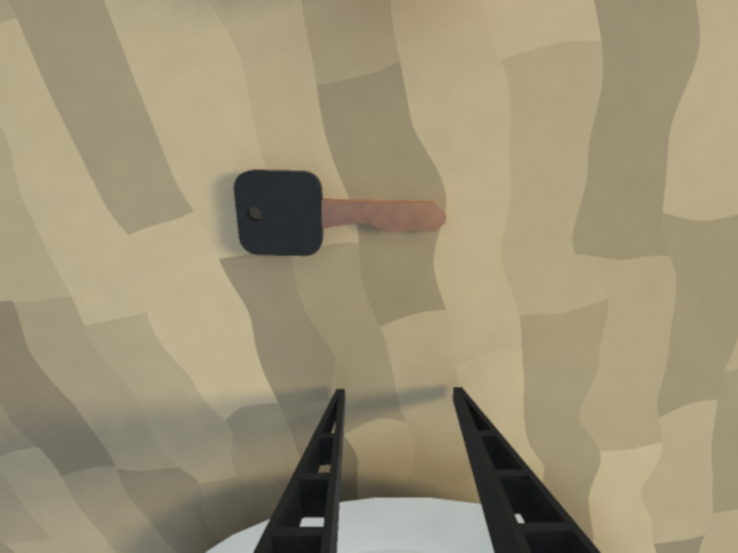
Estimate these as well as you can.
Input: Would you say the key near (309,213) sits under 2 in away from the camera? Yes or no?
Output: No
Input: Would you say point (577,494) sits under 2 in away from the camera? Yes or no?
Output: No
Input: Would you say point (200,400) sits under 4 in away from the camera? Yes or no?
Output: No
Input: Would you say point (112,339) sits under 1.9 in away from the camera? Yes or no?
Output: No
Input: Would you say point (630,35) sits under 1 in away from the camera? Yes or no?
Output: No
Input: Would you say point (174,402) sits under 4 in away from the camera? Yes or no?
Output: No
